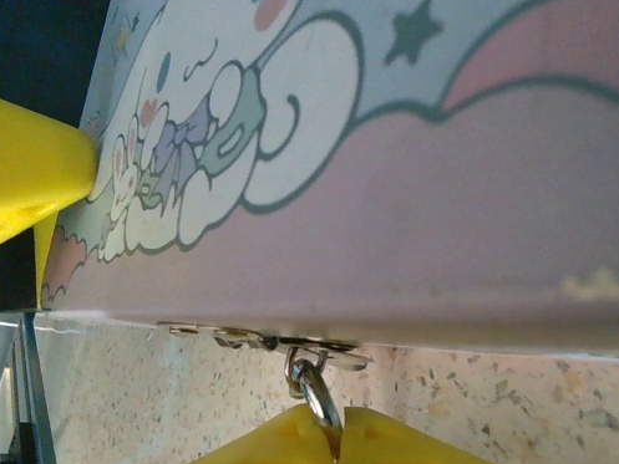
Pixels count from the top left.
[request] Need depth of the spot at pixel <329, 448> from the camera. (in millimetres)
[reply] The distance between the lens and the spot at pixel <329, 448> is 74 mm.
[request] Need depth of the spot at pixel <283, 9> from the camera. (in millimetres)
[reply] The distance between the lens and the spot at pixel <283, 9> is 53 mm.
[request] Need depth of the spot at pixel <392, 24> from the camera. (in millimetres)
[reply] The distance between the lens and the spot at pixel <392, 24> is 37 mm.
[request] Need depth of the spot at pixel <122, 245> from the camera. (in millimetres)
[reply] The distance between the lens and the spot at pixel <122, 245> is 82 mm.
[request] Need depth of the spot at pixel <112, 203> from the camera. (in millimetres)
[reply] The distance between the lens and the spot at pixel <112, 203> is 95 mm.
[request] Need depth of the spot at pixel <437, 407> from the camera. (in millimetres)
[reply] The distance between the lens and the spot at pixel <437, 407> is 112 mm.
